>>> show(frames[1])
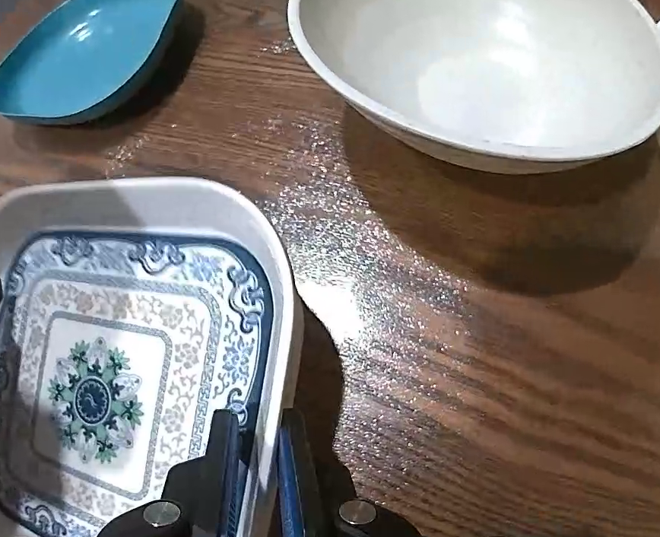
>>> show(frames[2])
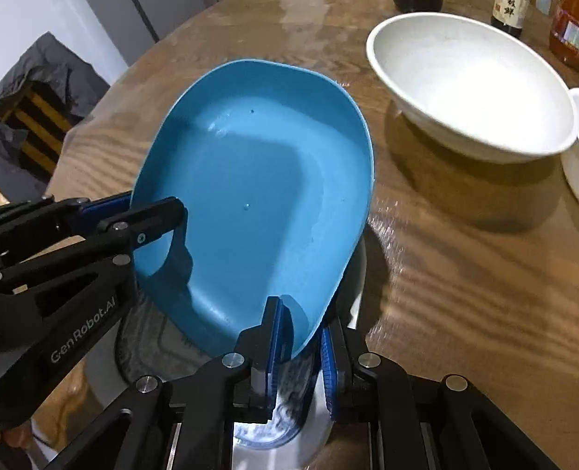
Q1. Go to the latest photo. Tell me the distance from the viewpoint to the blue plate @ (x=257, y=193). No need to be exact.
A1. ~14 centimetres

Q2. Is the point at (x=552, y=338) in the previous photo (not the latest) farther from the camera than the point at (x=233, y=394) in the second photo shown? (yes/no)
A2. yes

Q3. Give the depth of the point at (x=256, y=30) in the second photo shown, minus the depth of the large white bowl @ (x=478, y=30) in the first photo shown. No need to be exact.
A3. 9 centimetres

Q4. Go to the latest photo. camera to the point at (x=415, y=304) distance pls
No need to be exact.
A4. ~13 centimetres

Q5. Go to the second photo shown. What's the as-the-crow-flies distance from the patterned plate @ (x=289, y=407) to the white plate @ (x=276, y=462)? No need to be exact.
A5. ~3 centimetres

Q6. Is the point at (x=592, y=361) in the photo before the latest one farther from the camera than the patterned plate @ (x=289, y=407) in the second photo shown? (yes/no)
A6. yes

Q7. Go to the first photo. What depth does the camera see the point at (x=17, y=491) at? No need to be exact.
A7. ~14 centimetres

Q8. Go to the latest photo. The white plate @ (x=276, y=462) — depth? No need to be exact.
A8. ~11 centimetres

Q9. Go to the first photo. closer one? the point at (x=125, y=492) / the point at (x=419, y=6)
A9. the point at (x=125, y=492)

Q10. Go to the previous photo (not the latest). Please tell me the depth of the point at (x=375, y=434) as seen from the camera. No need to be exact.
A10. ~14 centimetres

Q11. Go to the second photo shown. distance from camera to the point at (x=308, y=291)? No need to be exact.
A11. ~12 centimetres

